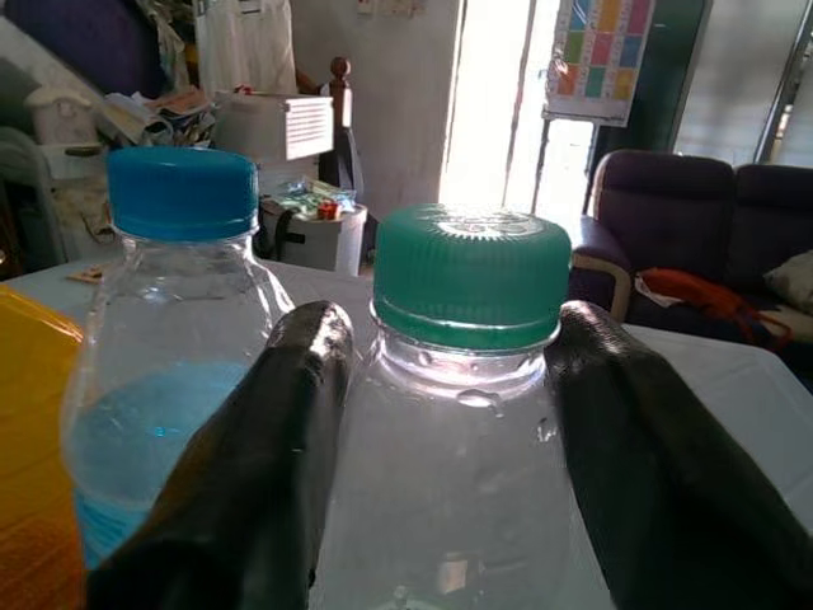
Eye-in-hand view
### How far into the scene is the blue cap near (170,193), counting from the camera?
0.12 meters

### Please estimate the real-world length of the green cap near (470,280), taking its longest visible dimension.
0.03 meters

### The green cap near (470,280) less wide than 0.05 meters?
yep

